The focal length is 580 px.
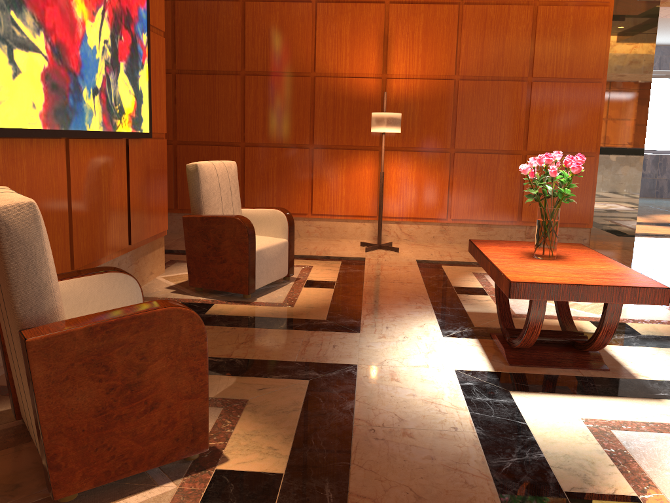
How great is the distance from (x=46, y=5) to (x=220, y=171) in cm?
185

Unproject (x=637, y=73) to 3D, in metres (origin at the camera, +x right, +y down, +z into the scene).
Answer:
(3.31, -1.69, 6.33)

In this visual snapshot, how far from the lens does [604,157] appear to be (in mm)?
6486

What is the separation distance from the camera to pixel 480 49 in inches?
251

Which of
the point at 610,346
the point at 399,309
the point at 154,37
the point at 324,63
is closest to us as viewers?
the point at 610,346

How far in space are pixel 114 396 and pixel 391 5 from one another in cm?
557

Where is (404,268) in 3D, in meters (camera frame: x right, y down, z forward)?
(0.64, 0.37, 5.34)

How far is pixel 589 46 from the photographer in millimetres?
6287

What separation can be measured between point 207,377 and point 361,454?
649mm

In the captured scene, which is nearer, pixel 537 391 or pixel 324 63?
pixel 537 391

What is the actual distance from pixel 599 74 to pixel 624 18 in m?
0.64

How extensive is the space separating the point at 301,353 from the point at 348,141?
12.6 ft

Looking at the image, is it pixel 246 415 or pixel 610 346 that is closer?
pixel 246 415

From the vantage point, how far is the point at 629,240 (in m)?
6.60

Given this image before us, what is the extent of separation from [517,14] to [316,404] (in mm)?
5259

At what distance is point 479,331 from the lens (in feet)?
11.9

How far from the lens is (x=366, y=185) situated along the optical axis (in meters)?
6.67

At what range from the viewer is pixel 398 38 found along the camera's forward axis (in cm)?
640

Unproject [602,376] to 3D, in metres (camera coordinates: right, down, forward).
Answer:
(1.37, 0.76, 2.97)

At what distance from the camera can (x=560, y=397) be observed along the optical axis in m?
2.71

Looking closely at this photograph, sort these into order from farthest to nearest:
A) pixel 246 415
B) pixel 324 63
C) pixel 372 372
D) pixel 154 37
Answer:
pixel 324 63 > pixel 154 37 > pixel 372 372 > pixel 246 415

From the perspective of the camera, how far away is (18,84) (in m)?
2.66

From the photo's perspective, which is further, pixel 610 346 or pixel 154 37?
pixel 154 37
